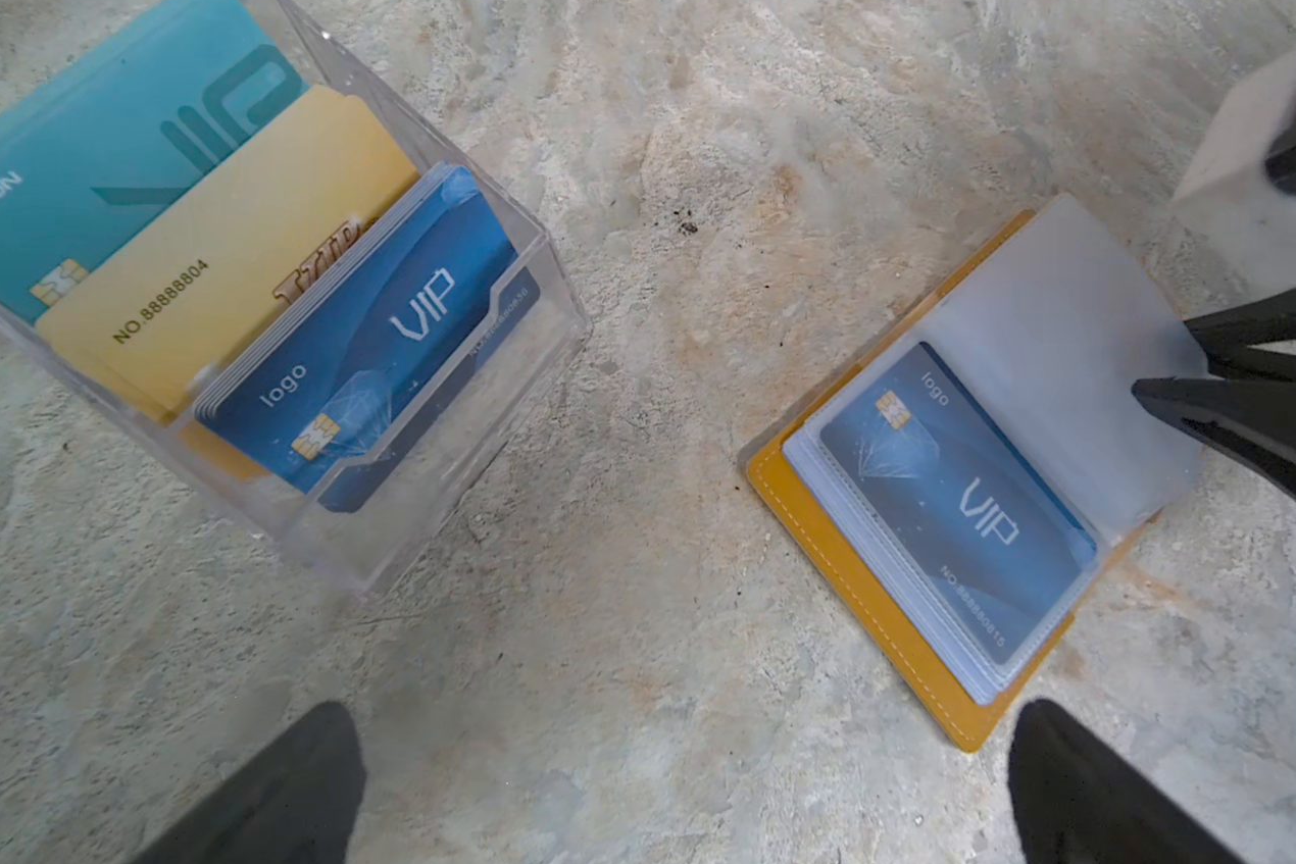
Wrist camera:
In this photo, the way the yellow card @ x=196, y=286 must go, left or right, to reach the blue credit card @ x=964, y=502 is right.
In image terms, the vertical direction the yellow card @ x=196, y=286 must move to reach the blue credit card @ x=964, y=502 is down.
